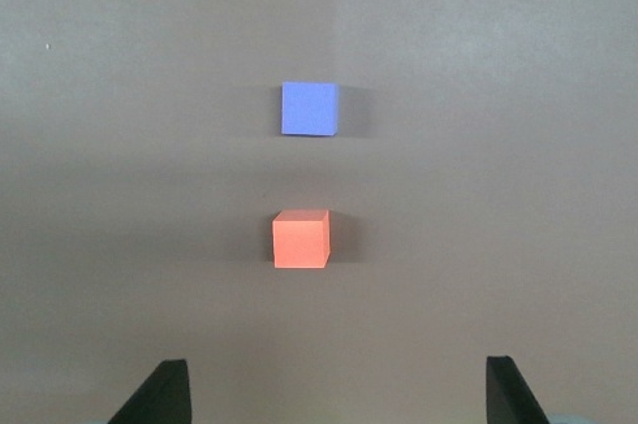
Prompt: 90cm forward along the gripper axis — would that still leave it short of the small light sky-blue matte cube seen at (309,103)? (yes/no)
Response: no

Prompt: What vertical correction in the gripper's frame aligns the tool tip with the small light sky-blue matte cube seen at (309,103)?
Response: up: 10.2cm

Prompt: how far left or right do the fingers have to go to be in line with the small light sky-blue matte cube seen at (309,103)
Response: left: 5.7cm

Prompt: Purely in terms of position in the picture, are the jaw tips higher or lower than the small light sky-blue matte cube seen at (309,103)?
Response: lower

